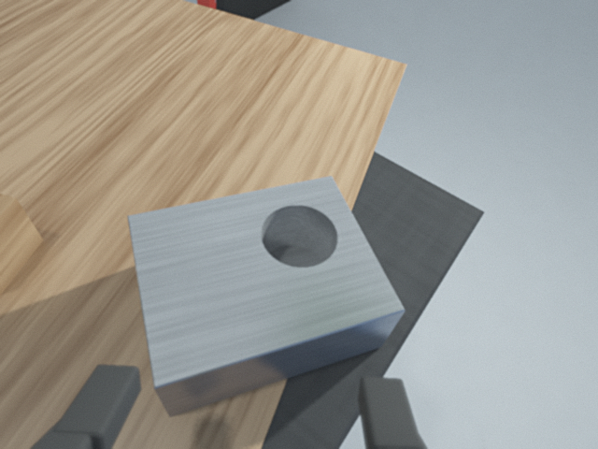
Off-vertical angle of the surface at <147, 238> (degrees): 90°
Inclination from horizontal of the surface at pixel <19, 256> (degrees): 90°
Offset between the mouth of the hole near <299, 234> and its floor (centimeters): 3cm
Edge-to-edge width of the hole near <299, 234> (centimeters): 3cm
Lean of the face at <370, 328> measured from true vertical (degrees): 0°
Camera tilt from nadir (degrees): 38°
